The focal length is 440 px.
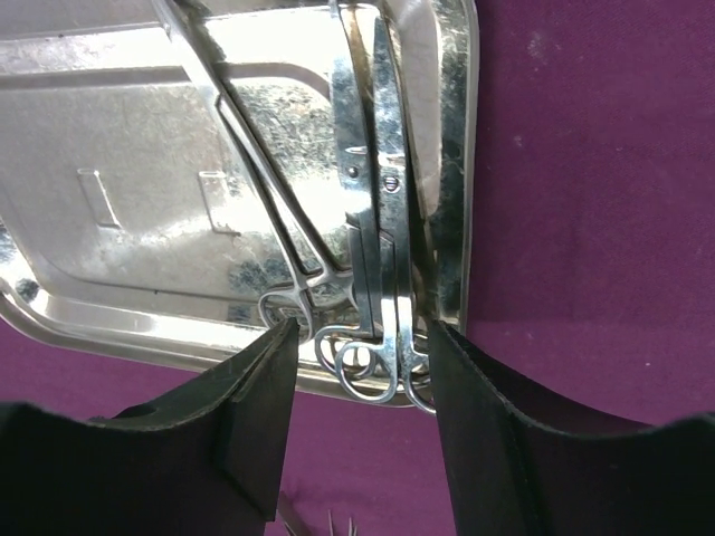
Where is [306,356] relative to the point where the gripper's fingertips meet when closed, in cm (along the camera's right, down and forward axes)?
(-2.4, 1.7, 3.9)

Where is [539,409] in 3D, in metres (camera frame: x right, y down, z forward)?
(0.028, 0.022, 0.071)

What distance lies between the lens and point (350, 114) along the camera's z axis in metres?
0.127

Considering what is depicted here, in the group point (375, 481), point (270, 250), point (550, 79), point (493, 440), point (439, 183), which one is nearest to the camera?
point (493, 440)

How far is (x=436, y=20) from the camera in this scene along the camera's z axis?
109mm

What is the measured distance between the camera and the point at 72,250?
8.01 inches

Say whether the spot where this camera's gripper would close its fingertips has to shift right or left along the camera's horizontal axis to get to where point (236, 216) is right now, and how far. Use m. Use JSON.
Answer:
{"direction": "left", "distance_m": 0.047}

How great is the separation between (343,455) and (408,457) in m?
0.035

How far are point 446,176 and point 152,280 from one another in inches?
5.56

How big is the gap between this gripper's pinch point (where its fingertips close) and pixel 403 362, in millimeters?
25

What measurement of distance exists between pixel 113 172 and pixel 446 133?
5.13 inches

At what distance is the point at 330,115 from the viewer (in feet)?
0.434

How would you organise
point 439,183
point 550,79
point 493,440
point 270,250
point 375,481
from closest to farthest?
point 493,440 < point 550,79 < point 439,183 < point 270,250 < point 375,481

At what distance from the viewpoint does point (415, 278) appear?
0.150m

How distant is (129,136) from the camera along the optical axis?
15.9cm

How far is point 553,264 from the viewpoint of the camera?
137mm

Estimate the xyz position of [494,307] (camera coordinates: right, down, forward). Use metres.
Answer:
(0.044, 0.011, 0.151)

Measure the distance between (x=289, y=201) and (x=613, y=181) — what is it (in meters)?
0.100

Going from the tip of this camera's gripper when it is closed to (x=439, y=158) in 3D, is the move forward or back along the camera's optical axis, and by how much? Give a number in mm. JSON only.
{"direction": "back", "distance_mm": 22}

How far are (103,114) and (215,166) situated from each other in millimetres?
47

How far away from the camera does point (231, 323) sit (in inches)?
7.71

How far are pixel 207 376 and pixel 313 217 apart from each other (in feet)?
0.247

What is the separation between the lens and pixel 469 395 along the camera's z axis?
8.7 centimetres

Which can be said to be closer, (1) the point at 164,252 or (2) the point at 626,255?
(2) the point at 626,255

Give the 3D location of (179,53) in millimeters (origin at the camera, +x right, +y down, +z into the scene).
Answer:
(-57, -68, 134)

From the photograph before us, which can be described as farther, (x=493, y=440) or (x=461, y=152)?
(x=461, y=152)

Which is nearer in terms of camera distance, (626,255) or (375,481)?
(626,255)
